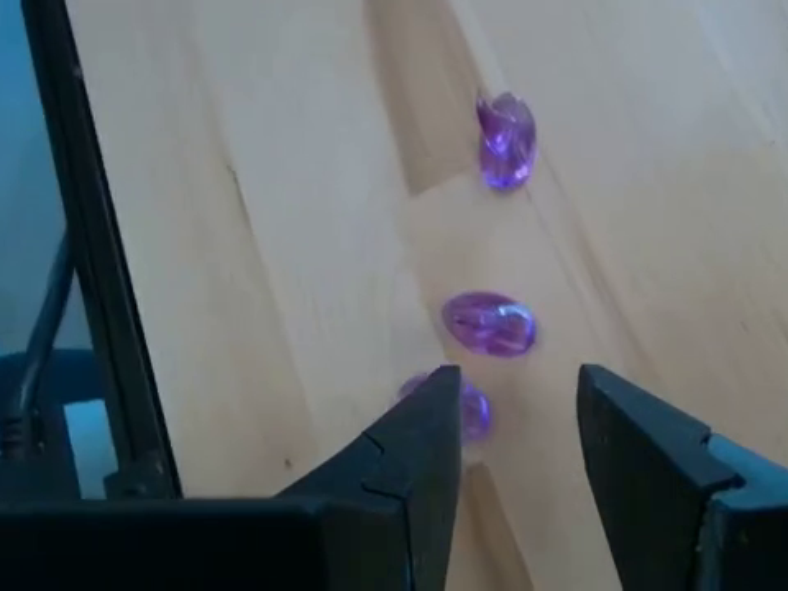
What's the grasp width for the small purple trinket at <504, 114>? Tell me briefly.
About 14 millimeters, judging by the image.

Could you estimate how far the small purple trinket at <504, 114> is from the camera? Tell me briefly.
Roughly 138 millimeters.

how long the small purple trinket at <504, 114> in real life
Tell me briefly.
Probably 26 millimeters.

